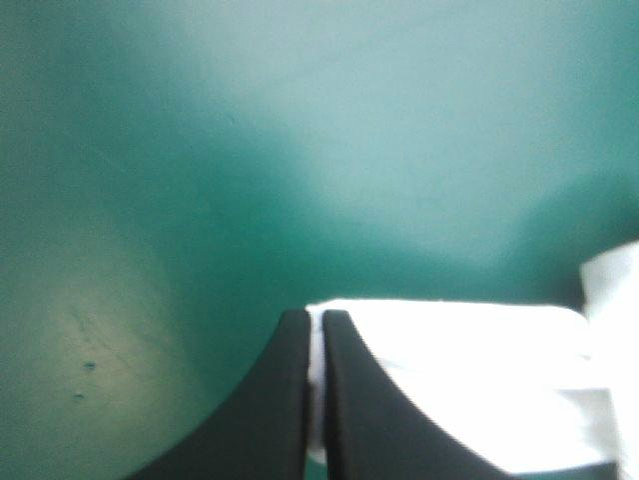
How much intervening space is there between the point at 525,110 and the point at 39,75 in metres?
0.170

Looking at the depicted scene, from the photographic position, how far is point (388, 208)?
18.7 centimetres

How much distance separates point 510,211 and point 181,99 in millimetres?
129

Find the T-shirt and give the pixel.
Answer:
(479, 371)

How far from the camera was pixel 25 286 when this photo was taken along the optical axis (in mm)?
181

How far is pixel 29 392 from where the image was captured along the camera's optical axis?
0.621ft

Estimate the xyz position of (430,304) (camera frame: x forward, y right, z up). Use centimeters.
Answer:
(18.9, 4.4, -3.4)

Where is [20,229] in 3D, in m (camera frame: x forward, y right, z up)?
(0.177, -0.104, -0.005)

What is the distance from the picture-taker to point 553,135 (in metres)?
0.186

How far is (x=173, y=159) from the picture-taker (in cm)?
17.6

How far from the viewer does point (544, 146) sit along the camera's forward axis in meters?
0.187

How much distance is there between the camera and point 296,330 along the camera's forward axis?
103mm

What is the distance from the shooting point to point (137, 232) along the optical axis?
7.11 inches

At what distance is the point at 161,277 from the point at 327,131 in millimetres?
82

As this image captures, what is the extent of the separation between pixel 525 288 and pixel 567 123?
65mm
